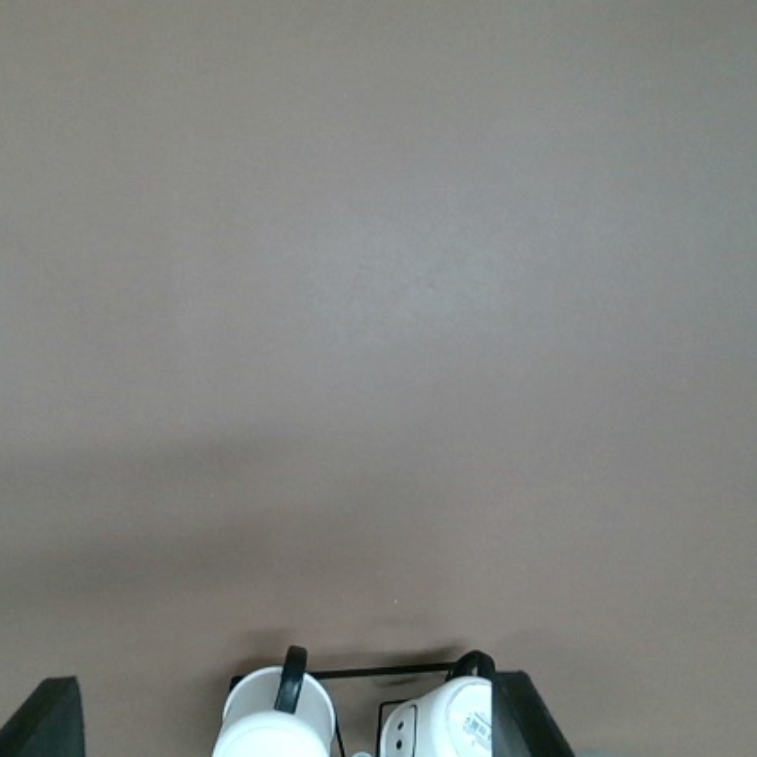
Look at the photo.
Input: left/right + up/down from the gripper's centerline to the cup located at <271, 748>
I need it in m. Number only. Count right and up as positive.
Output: -0.032, -0.206
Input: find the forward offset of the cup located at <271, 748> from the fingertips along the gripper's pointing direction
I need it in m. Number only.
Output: 0.314
